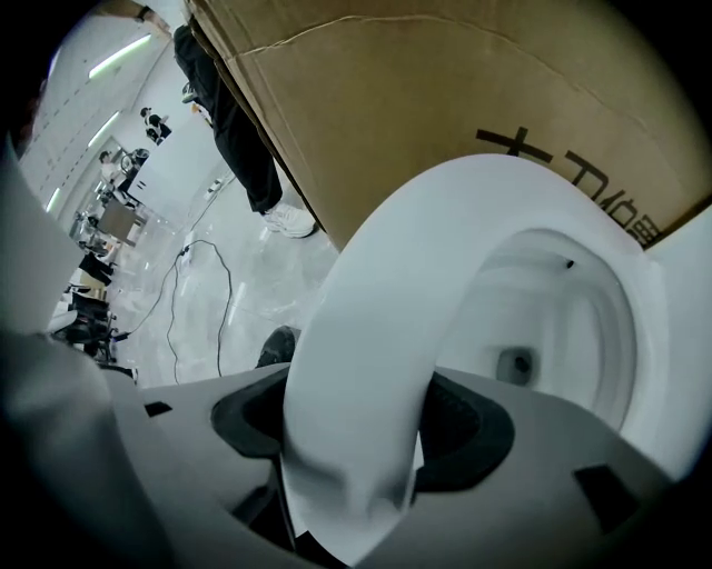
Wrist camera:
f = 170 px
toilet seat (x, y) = (379, 322)
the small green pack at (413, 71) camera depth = Not in view.
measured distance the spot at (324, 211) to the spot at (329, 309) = 0.222m.
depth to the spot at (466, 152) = 0.109m.
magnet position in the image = No magnet in this image.
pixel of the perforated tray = Not in this picture.
